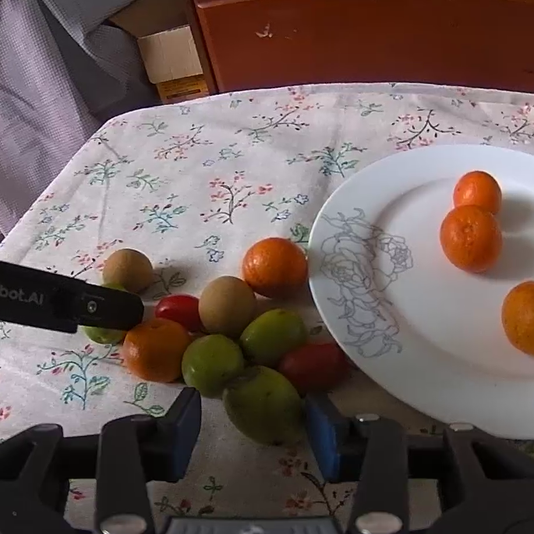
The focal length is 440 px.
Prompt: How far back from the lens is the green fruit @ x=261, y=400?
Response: 15.5 cm

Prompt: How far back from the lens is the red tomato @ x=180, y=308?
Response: 21.9 cm

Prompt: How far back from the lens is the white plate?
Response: 19.4 cm

